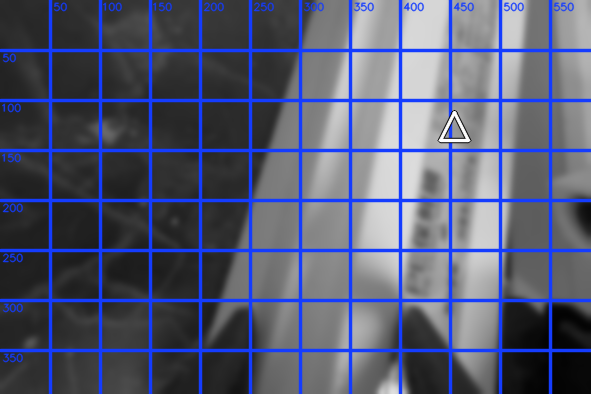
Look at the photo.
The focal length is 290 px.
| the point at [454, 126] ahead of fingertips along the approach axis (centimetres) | 4.6 |
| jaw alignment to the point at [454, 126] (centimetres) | 5.0 right; 4.7 up |
